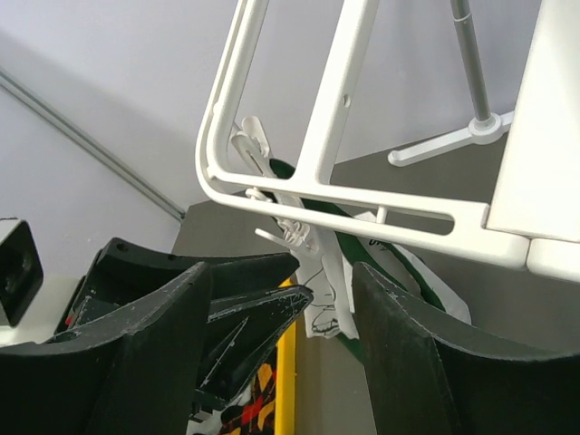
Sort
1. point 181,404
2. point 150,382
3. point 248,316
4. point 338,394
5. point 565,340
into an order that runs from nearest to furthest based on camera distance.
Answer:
point 150,382 → point 181,404 → point 248,316 → point 565,340 → point 338,394

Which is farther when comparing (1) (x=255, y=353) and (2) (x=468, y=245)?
(1) (x=255, y=353)

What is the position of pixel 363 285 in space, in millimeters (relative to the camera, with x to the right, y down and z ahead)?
(27, 23, 127)

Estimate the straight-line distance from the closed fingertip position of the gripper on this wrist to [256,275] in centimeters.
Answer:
8.7

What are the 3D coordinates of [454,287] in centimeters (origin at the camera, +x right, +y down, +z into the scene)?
(25.5, 10.4, 54.6)

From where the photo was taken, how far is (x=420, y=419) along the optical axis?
7.6 cm

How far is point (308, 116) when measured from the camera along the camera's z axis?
29.72 inches

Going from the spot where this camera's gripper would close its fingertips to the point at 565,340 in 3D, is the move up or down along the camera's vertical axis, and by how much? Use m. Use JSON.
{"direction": "down", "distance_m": 0.130}

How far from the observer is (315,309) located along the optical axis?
409mm

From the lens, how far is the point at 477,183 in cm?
62.2

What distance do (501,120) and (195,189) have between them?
780 millimetres

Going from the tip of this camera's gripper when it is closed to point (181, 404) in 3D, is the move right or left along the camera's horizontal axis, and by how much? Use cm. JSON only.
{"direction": "left", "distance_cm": 2.8}

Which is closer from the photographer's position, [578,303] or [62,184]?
[578,303]

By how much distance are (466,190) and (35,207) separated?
0.914 metres

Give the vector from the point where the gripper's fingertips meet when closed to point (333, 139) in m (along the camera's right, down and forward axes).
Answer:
(0.023, -0.056, 0.008)

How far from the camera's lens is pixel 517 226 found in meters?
0.102

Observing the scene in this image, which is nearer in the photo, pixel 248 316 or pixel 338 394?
pixel 248 316

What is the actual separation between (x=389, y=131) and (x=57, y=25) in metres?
0.684

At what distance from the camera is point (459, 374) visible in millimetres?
59

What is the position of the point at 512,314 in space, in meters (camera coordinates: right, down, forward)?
(0.307, 0.130, 0.484)

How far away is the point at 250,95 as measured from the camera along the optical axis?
28.89 inches

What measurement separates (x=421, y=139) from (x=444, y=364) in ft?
2.498

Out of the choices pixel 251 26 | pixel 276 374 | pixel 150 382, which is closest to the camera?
pixel 150 382

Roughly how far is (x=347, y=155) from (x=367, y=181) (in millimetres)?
99

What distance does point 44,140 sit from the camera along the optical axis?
842mm

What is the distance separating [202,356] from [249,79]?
0.621 m

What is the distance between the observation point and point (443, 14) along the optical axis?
0.545 metres
